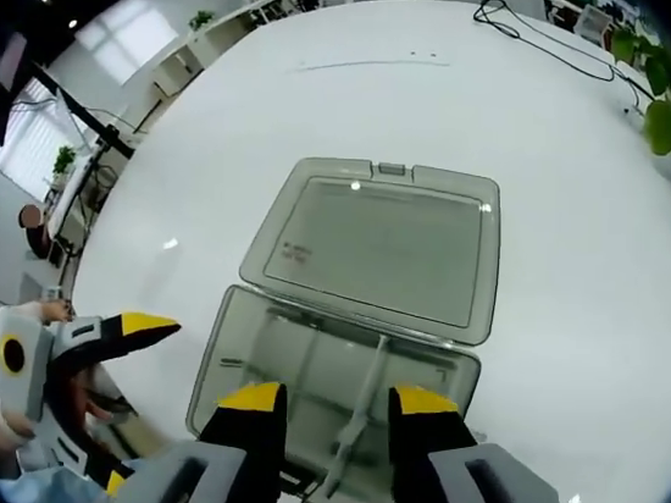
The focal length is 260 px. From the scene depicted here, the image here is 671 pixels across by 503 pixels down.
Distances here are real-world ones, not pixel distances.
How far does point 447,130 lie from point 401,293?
183mm

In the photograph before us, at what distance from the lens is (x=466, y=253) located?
0.484 feet

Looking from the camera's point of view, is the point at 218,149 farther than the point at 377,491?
Yes

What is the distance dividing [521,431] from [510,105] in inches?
12.84

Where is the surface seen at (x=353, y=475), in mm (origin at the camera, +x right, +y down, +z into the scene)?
(12, 151, 126)

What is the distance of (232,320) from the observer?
16.4 cm

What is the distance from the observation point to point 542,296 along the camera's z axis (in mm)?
140

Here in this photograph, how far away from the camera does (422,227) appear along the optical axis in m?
0.165

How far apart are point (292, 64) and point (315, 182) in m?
0.368

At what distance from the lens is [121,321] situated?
13.8 cm

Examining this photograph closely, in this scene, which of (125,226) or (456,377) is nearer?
(456,377)

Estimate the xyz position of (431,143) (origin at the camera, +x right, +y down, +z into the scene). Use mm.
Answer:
(91, -105, 221)

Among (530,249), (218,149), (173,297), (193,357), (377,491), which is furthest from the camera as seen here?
(218,149)

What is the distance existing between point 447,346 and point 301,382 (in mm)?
107

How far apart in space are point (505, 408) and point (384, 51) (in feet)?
1.590

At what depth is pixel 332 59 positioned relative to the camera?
1.180 ft

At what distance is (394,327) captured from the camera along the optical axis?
0.437ft

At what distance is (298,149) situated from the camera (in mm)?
269

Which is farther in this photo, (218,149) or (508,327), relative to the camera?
(218,149)

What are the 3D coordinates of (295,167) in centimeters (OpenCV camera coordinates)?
(-3.4, -7.1, 21.0)

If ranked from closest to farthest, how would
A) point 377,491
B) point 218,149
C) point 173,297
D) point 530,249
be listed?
point 377,491 → point 530,249 → point 173,297 → point 218,149

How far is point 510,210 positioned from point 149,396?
15.89 inches

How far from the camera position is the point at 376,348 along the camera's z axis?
0.163m
